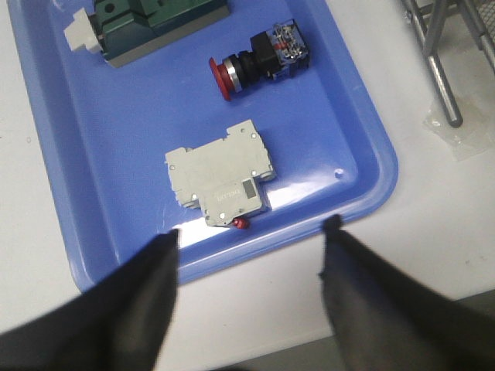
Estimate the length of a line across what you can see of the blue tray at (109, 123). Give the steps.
Physical size: about 26.5 cm
Edges: (43, 154), (359, 77)
Size in pixels = sqrt((359 - 43)^2 + (154 - 77)^2) = 325 px
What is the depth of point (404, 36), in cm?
31.7
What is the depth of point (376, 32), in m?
0.322
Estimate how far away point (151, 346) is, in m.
0.095
